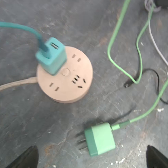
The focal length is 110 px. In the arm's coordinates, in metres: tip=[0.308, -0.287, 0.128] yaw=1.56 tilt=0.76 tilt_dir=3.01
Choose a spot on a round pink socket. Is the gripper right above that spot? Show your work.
Round pink socket: pixel (70, 81)
Where the gripper would land: (84, 136)
Gap right in the image: about -0.028 m
Gap up in the image: about 0.089 m
Image right, in the arm's axes = (cos(yaw), sin(yaw)) = (cos(1.56), sin(1.56)) = (0.011, 1.000)
Image up, in the arm's axes = (-sin(yaw), cos(yaw)) = (-1.000, 0.011)
Move = gap right * image right + gap up * image up = -0.028 * (0.011, 1.000) + 0.089 * (-1.000, 0.011) = (-0.089, -0.027) m
New position = tip + move = (0.308, -0.287) + (-0.089, -0.027) = (0.219, -0.314) m
Length of the move = sqrt((-0.089)^2 + (-0.027)^2) = 0.093 m
Lined up (within 0.02 m)? 0.093 >= 0.02, so no
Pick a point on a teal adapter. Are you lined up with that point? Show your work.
Teal adapter: pixel (52, 56)
Where the gripper would land: (84, 136)
Gap right in the image: about -0.051 m
Gap up in the image: about 0.108 m
Image right, in the arm's axes = (cos(yaw), sin(yaw)) = (cos(1.56), sin(1.56)) = (0.011, 1.000)
Image up, in the arm's axes = (-sin(yaw), cos(yaw)) = (-1.000, 0.011)
Move = gap right * image right + gap up * image up = -0.051 * (0.011, 1.000) + 0.108 * (-1.000, 0.011) = (-0.109, -0.050) m
New position = tip + move = (0.308, -0.287) + (-0.109, -0.050) = (0.199, -0.337) m
Length of the move = sqrt((-0.109)^2 + (-0.050)^2) = 0.120 m
Lined up (within 0.02 m)? 0.120 >= 0.02, so no
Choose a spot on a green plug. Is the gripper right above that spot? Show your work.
Green plug: pixel (99, 139)
Where the gripper would land: (84, 136)
Gap right in the image: about 0.025 m
Gap up in the image: about -0.004 m
Image right, in the arm's axes = (cos(yaw), sin(yaw)) = (cos(1.56), sin(1.56)) = (0.011, 1.000)
Image up, in the arm's axes = (-sin(yaw), cos(yaw)) = (-1.000, 0.011)
Move = gap right * image right + gap up * image up = 0.025 * (0.011, 1.000) + (-0.004) * (-1.000, 0.011) = (0.004, 0.025) m
New position = tip + move = (0.308, -0.287) + (0.004, 0.025) = (0.312, -0.262) m
Length of the move = sqrt(0.004^2 + 0.025^2) = 0.025 m
Lined up (within 0.02 m)? 0.025 >= 0.02, so no
